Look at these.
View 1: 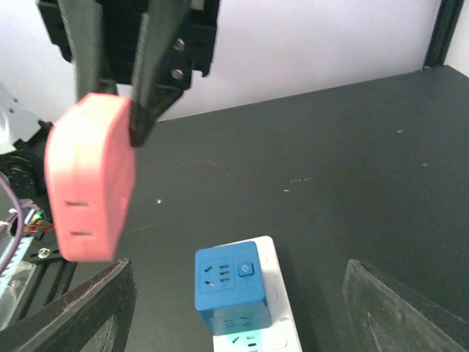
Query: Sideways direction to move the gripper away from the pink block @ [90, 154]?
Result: right
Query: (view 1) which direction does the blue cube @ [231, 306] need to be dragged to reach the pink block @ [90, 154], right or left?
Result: left
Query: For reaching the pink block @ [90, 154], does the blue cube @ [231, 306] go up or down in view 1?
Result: up
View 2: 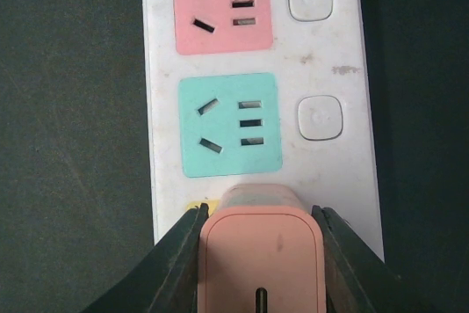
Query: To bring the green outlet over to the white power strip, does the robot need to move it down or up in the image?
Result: up
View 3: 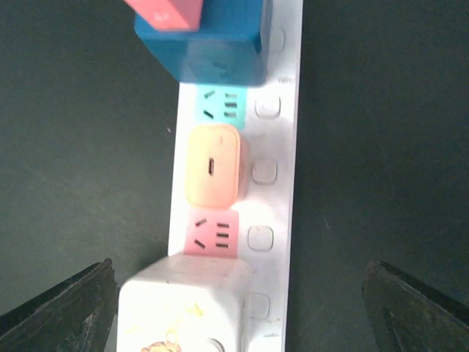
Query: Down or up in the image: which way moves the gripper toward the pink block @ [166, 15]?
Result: up
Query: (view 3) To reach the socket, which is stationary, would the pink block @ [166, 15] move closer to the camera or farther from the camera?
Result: farther
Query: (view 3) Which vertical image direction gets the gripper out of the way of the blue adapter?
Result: down
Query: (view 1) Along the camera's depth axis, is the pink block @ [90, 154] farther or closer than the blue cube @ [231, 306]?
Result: closer
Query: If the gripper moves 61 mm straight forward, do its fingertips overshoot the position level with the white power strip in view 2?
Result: yes
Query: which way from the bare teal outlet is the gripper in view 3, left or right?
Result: right
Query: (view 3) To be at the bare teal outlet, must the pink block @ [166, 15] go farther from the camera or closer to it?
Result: farther
